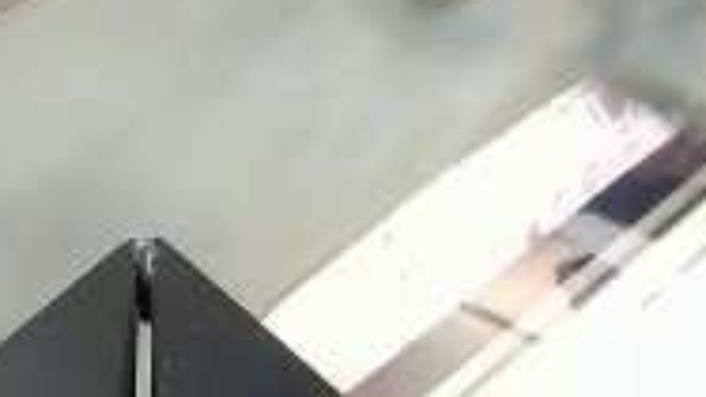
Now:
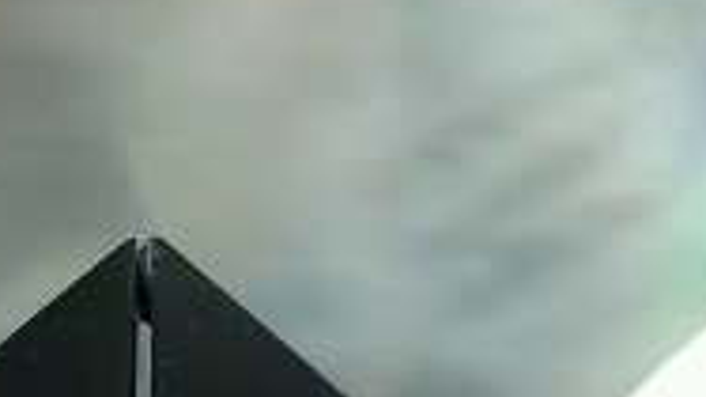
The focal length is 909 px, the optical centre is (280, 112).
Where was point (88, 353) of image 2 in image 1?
on the gripper
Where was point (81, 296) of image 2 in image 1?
on the gripper
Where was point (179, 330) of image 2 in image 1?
on the gripper
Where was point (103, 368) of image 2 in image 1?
on the gripper
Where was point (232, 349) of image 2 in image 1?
on the gripper
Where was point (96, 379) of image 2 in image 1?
on the gripper
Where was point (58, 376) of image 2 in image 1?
on the gripper
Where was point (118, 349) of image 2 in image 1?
on the gripper
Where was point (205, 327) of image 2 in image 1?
on the gripper
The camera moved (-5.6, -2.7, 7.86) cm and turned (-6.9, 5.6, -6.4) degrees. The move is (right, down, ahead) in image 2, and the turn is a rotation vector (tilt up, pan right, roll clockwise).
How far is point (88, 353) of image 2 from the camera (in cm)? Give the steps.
In image 1: it moves with the camera, so can't triangulate
Depth by eye: about 11.4 cm
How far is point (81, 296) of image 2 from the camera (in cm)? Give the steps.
In image 1: it moves with the camera, so can't triangulate
Depth by eye: about 13.2 cm
